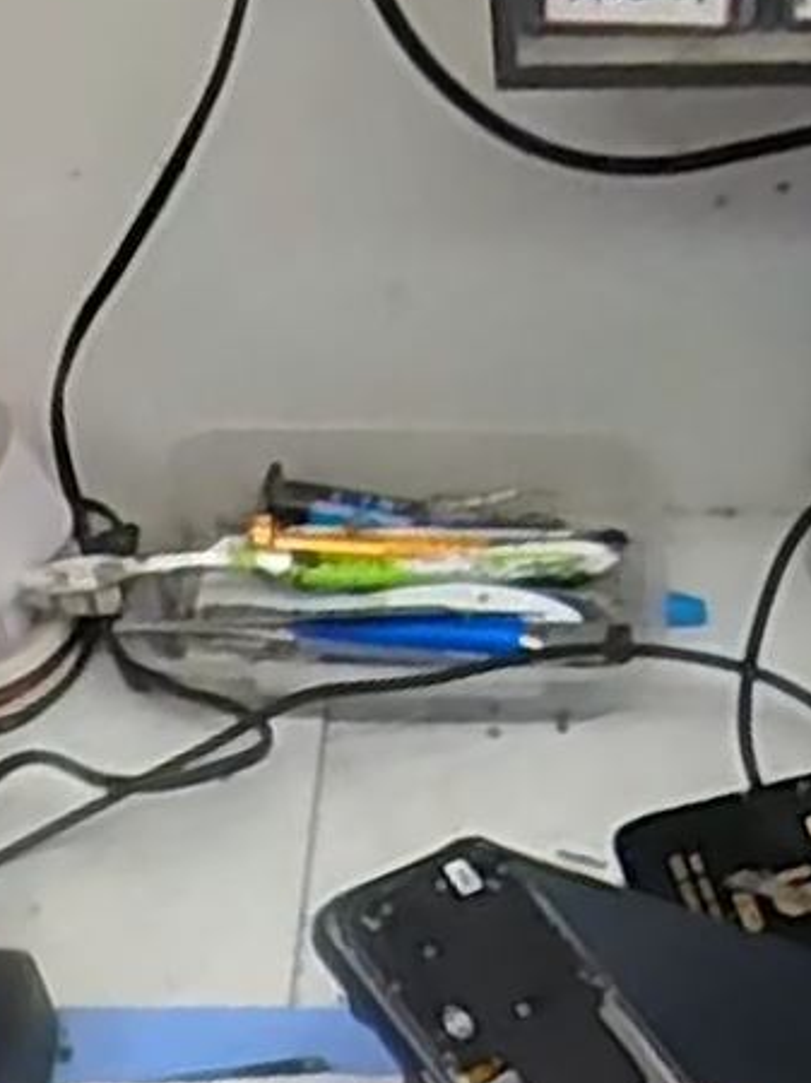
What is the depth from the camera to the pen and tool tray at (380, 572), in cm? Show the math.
Edges: (28, 585), (661, 607)
Real span across the view ≈ 20.6 cm
Span in pixels = sqrt((661 - 28)^2 + (607 - 585)^2) = 633 px
Focal length ≈ 1890 px
Depth = focal length * real span / span in pixels = 1890 * 20.6 / 633 = 61.5 cm
